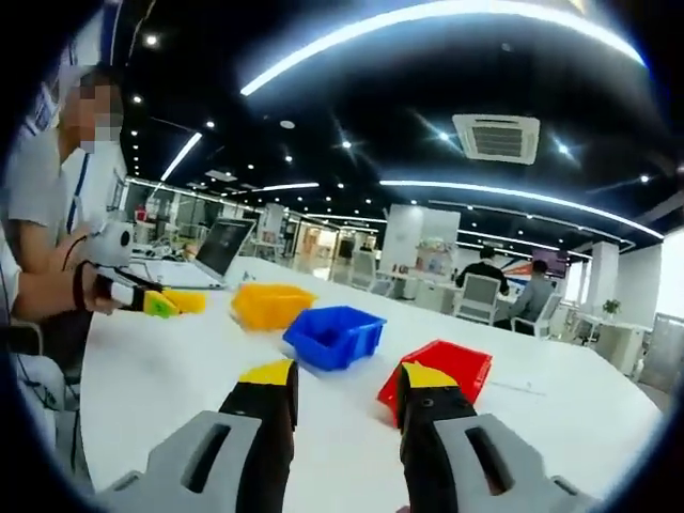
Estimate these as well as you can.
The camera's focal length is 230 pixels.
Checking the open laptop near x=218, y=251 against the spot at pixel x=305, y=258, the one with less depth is the open laptop near x=218, y=251.
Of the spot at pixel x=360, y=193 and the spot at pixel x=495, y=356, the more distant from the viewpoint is the spot at pixel x=360, y=193.
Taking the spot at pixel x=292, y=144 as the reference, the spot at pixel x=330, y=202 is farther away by 1.24 metres.
